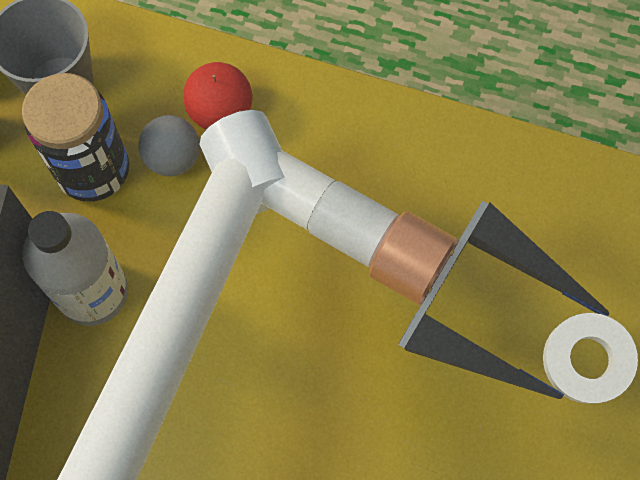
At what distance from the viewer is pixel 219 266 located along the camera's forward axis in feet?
2.394

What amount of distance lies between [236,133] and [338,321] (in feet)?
0.695

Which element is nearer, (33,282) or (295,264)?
(33,282)

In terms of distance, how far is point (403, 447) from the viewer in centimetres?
86.8

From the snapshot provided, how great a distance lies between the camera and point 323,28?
2000 mm

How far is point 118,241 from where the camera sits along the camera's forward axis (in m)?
0.931

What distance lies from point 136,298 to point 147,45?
0.865 feet

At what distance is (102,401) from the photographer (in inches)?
25.57

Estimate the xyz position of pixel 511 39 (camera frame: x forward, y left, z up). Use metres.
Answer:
(1.994, -0.382, 0.400)

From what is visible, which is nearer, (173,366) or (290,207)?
(173,366)

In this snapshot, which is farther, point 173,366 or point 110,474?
point 173,366

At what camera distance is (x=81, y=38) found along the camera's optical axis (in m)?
0.943

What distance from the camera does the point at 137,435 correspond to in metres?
0.637

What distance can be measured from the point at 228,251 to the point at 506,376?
9.04 inches

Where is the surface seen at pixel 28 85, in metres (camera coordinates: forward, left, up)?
(0.896, 0.261, 0.138)

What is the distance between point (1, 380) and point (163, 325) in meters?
0.206

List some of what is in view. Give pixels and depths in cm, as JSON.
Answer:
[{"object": "ball", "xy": [169, 145], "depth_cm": 90.5}, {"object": "jar", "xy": [75, 136], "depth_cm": 82.4}]

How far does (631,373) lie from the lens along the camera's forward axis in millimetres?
747
